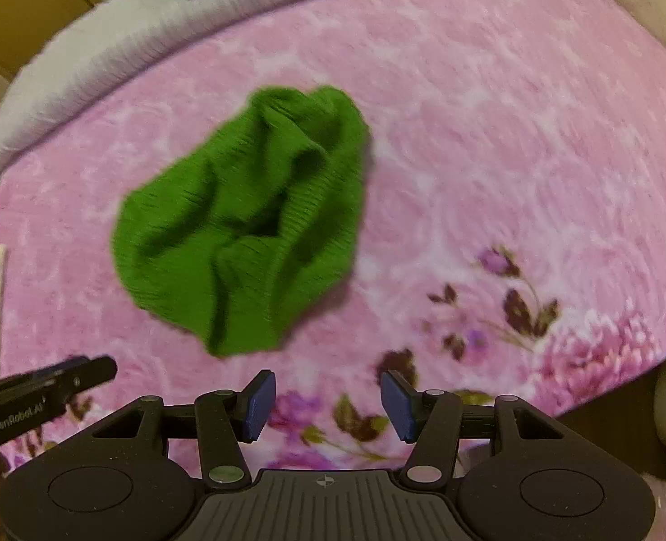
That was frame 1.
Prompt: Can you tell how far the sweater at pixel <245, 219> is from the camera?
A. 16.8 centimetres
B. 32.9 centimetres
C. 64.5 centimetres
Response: B. 32.9 centimetres

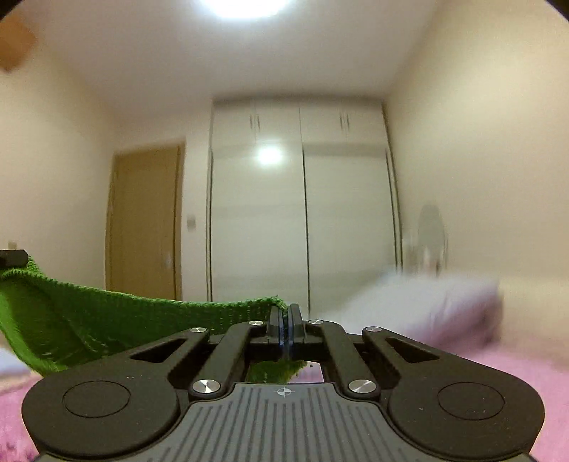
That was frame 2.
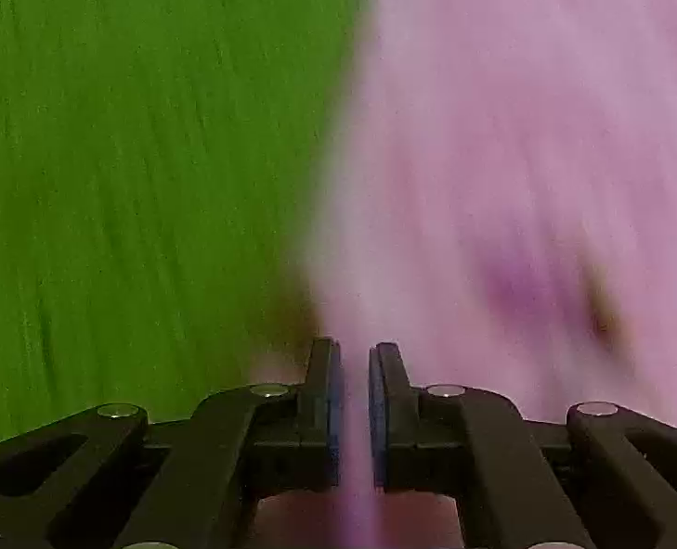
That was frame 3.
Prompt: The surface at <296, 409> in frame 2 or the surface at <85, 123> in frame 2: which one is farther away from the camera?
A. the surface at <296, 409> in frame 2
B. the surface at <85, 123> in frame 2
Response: B. the surface at <85, 123> in frame 2

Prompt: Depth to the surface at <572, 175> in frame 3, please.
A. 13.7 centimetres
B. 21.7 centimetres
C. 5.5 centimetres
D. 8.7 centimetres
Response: B. 21.7 centimetres

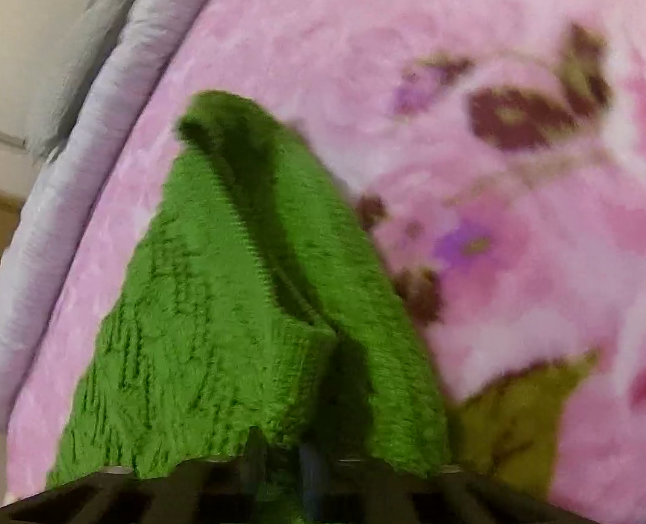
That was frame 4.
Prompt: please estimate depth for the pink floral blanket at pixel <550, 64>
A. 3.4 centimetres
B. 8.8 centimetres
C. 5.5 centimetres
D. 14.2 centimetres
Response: D. 14.2 centimetres

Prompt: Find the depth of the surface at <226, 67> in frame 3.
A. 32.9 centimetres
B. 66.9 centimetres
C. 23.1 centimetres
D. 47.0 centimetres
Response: C. 23.1 centimetres

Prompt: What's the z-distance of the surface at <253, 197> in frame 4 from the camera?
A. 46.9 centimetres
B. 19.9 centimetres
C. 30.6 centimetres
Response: B. 19.9 centimetres

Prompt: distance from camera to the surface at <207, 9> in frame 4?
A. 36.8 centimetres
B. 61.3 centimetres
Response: B. 61.3 centimetres

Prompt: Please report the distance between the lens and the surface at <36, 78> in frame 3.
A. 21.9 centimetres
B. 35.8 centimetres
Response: A. 21.9 centimetres

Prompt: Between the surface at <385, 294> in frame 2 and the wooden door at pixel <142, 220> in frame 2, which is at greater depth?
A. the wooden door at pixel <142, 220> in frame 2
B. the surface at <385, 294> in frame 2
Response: A. the wooden door at pixel <142, 220> in frame 2

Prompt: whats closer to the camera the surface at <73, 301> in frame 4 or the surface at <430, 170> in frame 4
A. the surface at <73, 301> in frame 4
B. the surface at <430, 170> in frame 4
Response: B. the surface at <430, 170> in frame 4

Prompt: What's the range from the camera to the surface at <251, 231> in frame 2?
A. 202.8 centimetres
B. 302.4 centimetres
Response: A. 202.8 centimetres

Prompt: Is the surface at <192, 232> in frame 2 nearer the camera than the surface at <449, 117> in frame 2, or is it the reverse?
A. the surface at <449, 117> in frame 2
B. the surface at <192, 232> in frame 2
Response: A. the surface at <449, 117> in frame 2

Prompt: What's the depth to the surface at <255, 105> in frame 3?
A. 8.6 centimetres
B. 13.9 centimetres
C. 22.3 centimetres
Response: C. 22.3 centimetres

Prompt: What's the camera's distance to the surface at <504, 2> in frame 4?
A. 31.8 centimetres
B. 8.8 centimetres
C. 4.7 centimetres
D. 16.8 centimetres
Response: D. 16.8 centimetres

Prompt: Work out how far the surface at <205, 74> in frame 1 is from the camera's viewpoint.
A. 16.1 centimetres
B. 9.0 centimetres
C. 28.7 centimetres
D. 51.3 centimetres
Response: D. 51.3 centimetres

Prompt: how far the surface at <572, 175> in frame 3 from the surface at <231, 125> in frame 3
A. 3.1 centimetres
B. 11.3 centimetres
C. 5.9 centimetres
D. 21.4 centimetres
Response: B. 11.3 centimetres

